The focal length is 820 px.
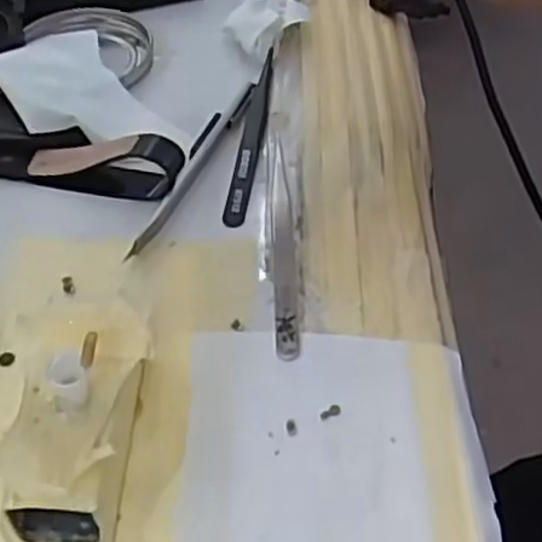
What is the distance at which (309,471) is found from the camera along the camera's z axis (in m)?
0.304

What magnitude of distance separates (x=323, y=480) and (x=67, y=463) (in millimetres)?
91

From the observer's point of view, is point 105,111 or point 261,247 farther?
point 105,111

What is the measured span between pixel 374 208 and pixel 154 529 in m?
0.176

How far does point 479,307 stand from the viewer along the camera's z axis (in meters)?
1.300

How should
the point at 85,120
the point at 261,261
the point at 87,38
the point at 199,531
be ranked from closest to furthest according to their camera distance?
the point at 199,531 → the point at 261,261 → the point at 85,120 → the point at 87,38

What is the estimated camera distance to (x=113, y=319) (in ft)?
0.995

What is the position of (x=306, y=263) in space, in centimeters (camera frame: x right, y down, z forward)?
(1.6, -0.4, 36.9)

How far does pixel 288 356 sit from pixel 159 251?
0.261ft

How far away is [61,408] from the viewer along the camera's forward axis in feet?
0.921

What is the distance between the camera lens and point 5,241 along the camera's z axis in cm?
37.9

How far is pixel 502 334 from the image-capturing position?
1285 millimetres

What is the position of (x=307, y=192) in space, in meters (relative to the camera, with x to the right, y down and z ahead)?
(0.018, -0.038, 0.399)

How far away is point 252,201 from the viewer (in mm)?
395

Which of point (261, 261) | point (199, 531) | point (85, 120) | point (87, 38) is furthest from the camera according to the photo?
point (87, 38)

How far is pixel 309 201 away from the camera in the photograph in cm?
39.6

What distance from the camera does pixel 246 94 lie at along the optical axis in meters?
0.436

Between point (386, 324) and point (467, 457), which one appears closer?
point (467, 457)

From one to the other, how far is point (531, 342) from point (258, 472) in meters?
1.057

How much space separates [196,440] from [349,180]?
6.02 inches

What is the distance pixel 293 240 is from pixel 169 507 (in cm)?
13.6

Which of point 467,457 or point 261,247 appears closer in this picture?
point 467,457

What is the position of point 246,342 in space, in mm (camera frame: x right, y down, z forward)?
(-10, 29, 340)
